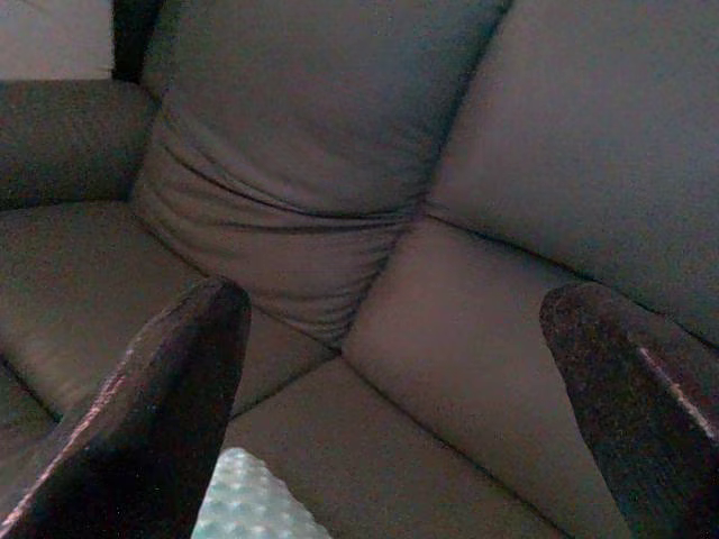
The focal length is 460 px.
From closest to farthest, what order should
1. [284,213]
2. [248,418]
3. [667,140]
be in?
[667,140], [248,418], [284,213]

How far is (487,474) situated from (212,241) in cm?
51.5

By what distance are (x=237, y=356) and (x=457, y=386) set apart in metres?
0.529

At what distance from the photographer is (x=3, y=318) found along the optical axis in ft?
1.842

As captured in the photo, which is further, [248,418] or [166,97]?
[166,97]

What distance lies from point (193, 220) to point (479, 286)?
46.2 cm

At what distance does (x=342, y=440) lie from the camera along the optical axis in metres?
0.570

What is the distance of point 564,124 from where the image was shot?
51.1 centimetres

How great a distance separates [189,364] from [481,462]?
1.847 ft

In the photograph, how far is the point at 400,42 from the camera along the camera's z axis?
57.9 cm

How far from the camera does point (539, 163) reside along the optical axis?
20.78 inches

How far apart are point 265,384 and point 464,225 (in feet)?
1.116

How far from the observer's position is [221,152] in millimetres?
718

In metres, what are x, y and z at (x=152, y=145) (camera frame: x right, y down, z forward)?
(-0.374, -0.217, 0.812)

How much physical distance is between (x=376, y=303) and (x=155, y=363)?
598 mm

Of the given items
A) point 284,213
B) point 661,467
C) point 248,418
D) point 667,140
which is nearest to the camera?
point 661,467

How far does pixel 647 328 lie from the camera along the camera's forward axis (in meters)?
0.074

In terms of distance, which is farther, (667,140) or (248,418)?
(248,418)

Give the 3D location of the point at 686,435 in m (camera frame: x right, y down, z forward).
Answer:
(0.043, 0.022, 0.061)

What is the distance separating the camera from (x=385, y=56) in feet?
1.924

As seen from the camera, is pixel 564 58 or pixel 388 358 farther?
pixel 388 358

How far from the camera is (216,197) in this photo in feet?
2.374

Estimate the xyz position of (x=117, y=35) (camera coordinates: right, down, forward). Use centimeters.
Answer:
(-47.3, -44.9, 87.9)
